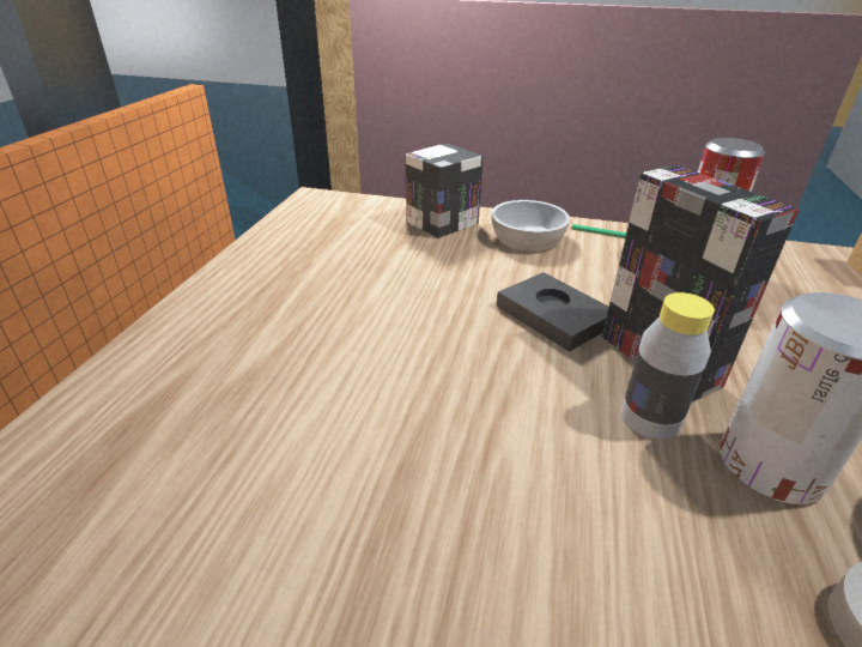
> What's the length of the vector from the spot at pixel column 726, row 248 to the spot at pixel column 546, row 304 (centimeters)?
around 18.4 cm
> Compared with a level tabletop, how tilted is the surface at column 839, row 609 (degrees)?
around 90°
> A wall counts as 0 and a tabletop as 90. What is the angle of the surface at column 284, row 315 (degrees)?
around 90°
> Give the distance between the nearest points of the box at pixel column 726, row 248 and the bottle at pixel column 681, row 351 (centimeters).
around 1.8 cm
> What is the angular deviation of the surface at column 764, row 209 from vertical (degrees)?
around 90°
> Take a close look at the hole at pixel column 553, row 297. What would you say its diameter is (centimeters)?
around 3.3 cm
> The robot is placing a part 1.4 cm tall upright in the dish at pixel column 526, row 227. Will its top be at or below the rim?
yes
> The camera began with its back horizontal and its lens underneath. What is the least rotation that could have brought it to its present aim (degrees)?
around 55°
